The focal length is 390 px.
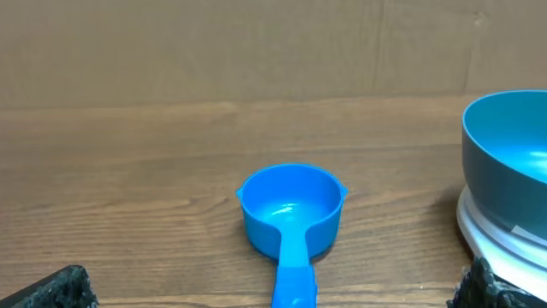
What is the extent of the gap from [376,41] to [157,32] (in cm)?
32.3

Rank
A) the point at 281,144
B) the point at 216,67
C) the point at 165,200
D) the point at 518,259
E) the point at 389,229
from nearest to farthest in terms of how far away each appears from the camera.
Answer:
the point at 518,259
the point at 389,229
the point at 165,200
the point at 281,144
the point at 216,67

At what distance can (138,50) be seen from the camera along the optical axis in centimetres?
57.8

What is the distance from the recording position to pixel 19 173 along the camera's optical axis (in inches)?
18.06

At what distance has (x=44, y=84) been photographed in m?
0.602

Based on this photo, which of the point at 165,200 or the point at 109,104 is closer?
the point at 165,200

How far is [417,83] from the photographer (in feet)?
2.002

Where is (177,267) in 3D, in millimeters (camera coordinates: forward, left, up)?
(322, 79, -94)

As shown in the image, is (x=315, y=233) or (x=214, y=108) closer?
(x=315, y=233)

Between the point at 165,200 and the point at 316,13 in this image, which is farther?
the point at 316,13

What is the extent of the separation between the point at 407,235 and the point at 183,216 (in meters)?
0.210

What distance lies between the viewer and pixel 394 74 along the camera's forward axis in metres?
0.603

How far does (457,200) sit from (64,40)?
56.5 cm

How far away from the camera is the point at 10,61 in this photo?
1.916 ft

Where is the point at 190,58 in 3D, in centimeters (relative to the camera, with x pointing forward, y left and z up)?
(58.5, 12.4, 14.4)

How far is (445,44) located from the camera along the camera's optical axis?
22.86 inches

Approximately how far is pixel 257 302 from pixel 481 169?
0.627 ft

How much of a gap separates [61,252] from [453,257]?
1.103 feet

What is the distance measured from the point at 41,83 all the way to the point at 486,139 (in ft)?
2.013

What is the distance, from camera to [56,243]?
0.353 meters

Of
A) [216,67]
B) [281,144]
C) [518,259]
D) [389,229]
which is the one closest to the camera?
[518,259]

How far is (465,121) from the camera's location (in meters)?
0.310

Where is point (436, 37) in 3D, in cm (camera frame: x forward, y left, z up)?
(57.5, -24.5, 17.5)
